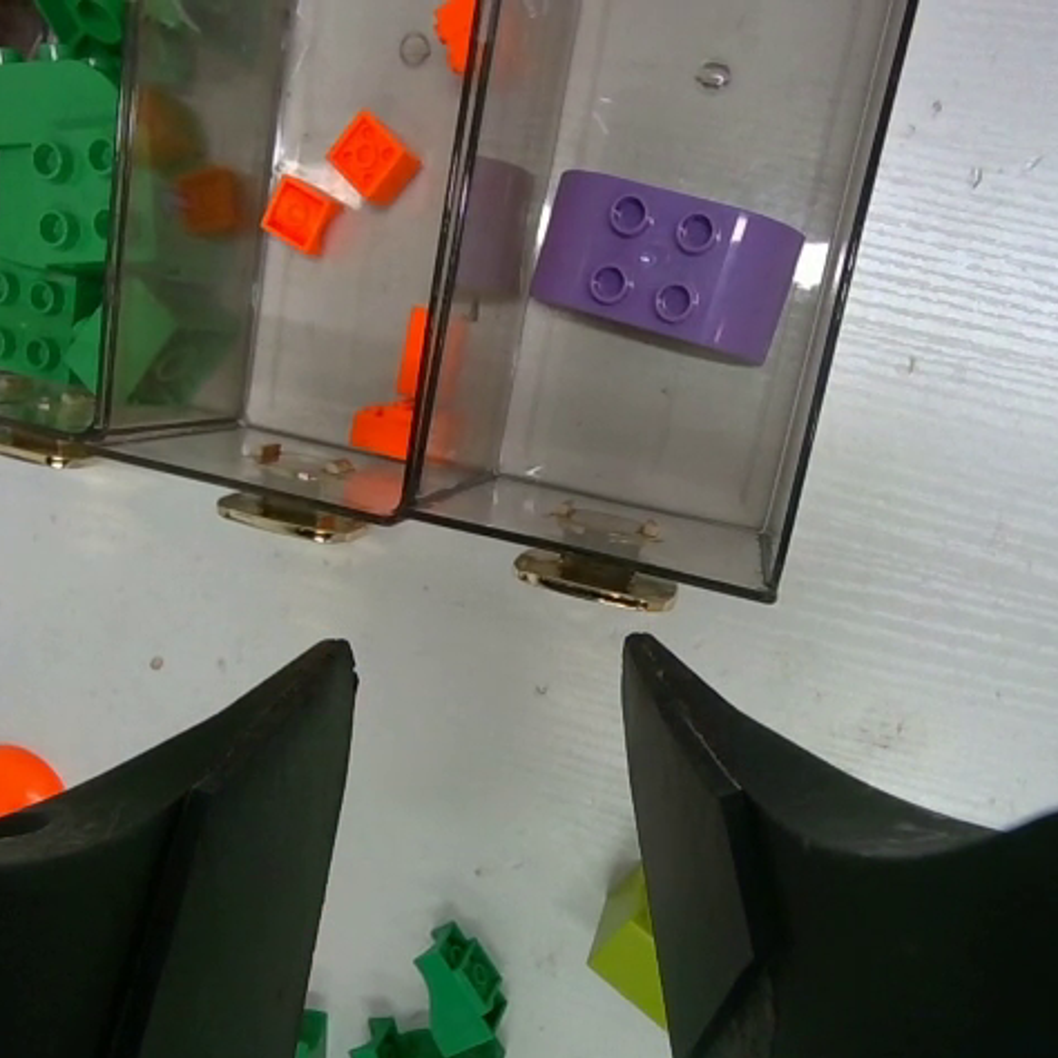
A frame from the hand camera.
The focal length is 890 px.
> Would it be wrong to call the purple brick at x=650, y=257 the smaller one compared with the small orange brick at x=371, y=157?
yes
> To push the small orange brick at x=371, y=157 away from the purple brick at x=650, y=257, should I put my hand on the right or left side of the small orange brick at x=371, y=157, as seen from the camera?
right
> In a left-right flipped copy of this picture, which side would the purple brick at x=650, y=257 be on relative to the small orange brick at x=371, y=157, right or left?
left
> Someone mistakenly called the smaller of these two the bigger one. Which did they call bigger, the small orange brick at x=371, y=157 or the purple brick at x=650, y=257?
the small orange brick
